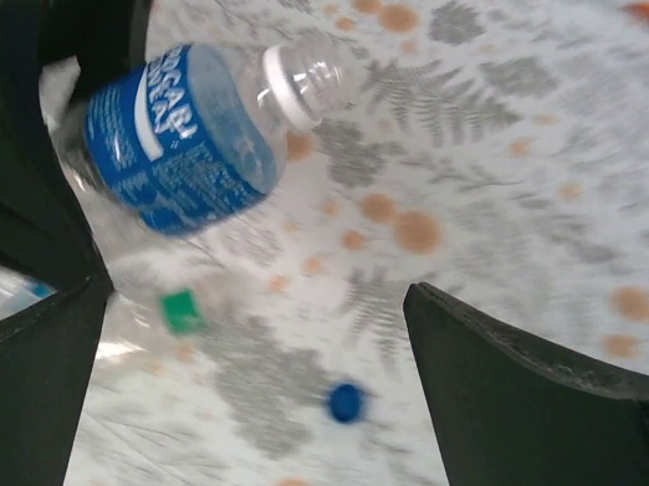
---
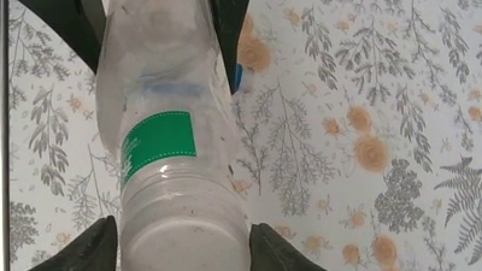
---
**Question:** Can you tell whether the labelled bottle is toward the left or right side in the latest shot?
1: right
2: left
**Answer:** 2

